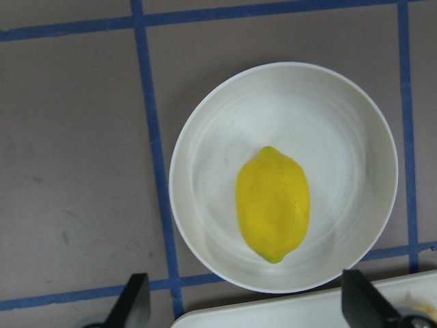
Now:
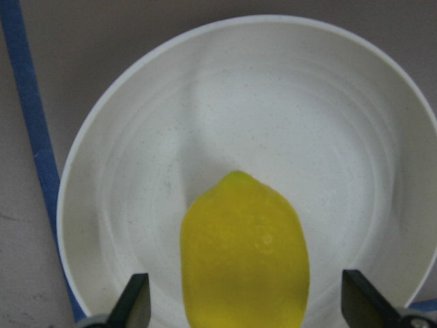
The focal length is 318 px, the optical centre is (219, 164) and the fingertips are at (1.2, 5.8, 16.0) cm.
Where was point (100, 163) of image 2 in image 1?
[190, 146]
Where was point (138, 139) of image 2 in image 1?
[210, 132]
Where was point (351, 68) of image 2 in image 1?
[333, 90]
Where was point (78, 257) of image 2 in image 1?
[178, 200]
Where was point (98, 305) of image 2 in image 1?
[189, 234]
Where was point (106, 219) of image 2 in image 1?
[190, 180]
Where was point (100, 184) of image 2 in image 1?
[189, 158]
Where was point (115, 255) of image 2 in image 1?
[194, 203]
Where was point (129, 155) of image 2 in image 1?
[204, 142]
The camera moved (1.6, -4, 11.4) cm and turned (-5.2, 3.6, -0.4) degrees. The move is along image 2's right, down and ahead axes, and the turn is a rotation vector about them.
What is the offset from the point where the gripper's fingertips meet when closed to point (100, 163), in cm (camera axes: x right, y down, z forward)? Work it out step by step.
Same point in image 1: (190, 146)
Lens distortion: small
Without the rotation = (190, 146) rotated by (5.2, -3.6, 0.4) degrees = (170, 116)
Disparity in x = 170 - 100 = 70 px
Pixels from centre = 170 - 219 = -49 px
Depth = (focal length * move right - pixels from centre * move ahead) / disparity = (318 * 1.6 - (-49) * 11.4) / 70 = (508.8 - (-558.6)) / 70 = 1067.4 / 70 = 15.2 cm
Right of the camera = (x - centre x) * depth / focal length = (100 - 219) * 15.2 / 318 = -5.7 cm
Down from the camera = (y - centre y) * depth / focal length = (163 - 164) * 15.2 / 318 = 0.0 cm
Offset = (right, down, depth) - fingertips = (-5.7, 0.0, 15.2) - (1.2, 5.8, 16.0) = (-6.9, -5.8, -0.8) cm
Would the fingertips close on that exact spot? no
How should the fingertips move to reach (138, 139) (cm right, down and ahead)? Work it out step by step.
Same point in image 1: (210, 132)
Lens distortion: small
Without the rotation = (210, 132) rotated by (5.2, -3.6, 0.4) degrees = (190, 102)
Disparity in x = 190 - 138 = 52 px
Pixels from centre = 190 - 219 = -29 px
Depth = (focal length * move right - pixels from centre * move ahead) / disparity = (318 * 1.6 - (-29) * 11.4) / 52 = (508.8 - (-330.6)) / 52 = 839.4 / 52 = 16.1 cm
Right of the camera = (x - centre x) * depth / focal length = (138 - 219) * 16.1 / 318 = -4.1 cm
Down from the camera = (y - centre y) * depth / focal length = (139 - 164) * 16.1 / 318 = -1.3 cm
Offset = (right, down, depth) - fingertips = (-4.1, -1.3, 16.1) - (1.2, 5.8, 16.0) = (-5.3, -7.1, 0.1) cm
Would the fingertips close on that exact spot? no
